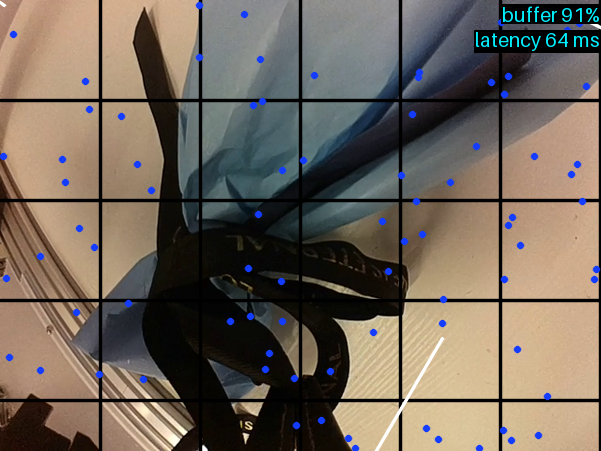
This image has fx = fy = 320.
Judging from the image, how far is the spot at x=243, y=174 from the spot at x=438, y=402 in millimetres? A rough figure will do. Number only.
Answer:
193
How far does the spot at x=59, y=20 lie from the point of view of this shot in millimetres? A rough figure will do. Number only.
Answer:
270
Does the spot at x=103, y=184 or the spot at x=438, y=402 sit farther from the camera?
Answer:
spot at x=103, y=184
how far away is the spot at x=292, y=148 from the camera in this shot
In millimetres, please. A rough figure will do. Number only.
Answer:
124
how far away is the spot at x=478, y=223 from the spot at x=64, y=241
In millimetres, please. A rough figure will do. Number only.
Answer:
373
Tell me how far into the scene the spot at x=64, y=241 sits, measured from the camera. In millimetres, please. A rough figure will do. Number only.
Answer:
287
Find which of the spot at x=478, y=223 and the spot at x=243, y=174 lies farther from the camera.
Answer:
spot at x=478, y=223
